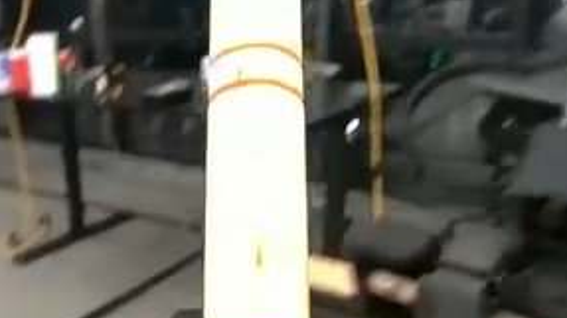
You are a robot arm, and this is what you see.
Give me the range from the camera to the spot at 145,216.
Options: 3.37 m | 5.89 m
3.37 m
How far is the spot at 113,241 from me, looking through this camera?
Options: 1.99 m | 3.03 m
3.03 m
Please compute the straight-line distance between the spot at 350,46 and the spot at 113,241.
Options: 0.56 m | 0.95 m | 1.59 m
1.59 m
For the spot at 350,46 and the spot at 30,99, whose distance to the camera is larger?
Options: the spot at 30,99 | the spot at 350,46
the spot at 350,46
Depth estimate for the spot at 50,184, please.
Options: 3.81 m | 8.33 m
3.81 m
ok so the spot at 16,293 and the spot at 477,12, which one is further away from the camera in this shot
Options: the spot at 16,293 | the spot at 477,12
the spot at 477,12
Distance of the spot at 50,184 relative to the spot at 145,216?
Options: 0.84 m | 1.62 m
0.84 m
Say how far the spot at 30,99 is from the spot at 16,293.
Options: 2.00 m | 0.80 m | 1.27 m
0.80 m
